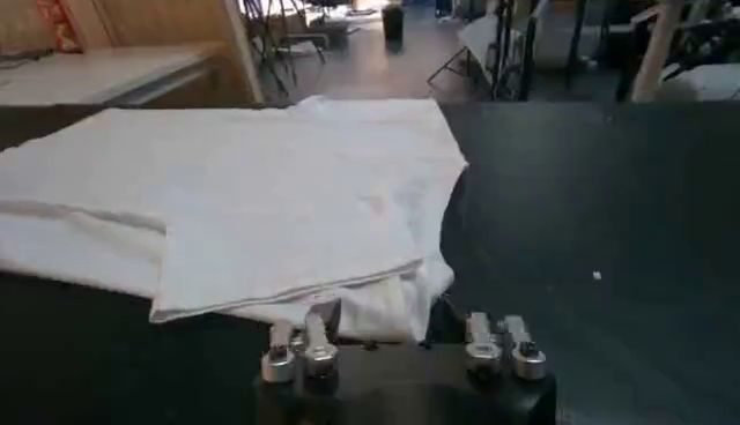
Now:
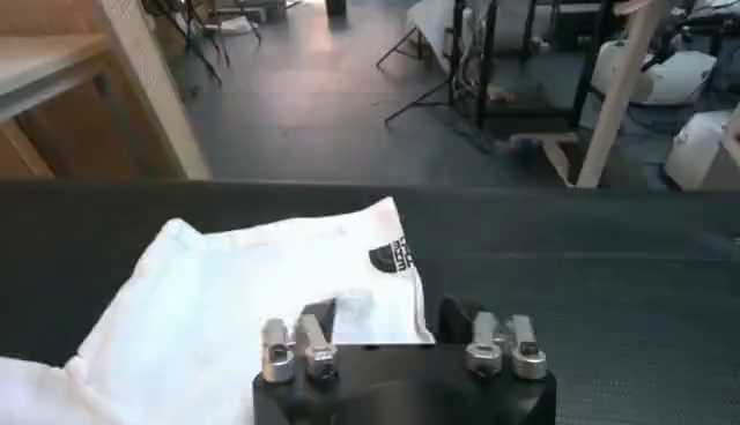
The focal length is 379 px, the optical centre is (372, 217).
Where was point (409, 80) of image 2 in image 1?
[458, 93]
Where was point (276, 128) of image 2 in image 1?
hidden
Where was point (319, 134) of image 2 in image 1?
hidden
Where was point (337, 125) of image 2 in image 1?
hidden
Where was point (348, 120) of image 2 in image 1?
hidden
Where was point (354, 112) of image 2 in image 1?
hidden
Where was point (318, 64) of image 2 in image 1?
[374, 80]
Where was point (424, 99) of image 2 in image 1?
hidden
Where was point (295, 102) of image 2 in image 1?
hidden
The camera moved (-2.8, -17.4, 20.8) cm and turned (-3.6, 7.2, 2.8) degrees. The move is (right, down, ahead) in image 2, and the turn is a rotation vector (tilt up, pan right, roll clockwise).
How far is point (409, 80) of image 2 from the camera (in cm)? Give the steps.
Match in image 1: (458, 93)
Lens distortion: small
With the camera's turn undone = (458, 93) rotated by (3.6, -7.2, -2.8) degrees = (404, 66)
Parallax in y = 66 - 80 = -14 px
Pixels from centre = 66 - 217 = -151 px
Depth = (focal length × move down - pixels from centre × move ahead) / parallax = (379 × (-17.4) - (-151) × 20.8) / (-14) = (-6594.6 - (-3140.8)) / (-14) = -3453.8 / (-14) = 246.7 cm
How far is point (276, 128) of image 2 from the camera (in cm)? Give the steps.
Match in image 1: hidden, so can't triangulate
Depth ≈ 214.0 cm
